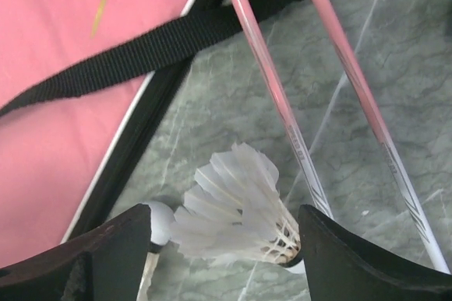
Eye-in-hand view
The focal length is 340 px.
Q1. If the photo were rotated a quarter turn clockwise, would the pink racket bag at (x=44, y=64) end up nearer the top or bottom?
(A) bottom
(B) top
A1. (B)

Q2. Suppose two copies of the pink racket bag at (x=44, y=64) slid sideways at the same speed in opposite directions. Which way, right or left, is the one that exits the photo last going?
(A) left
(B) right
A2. (B)

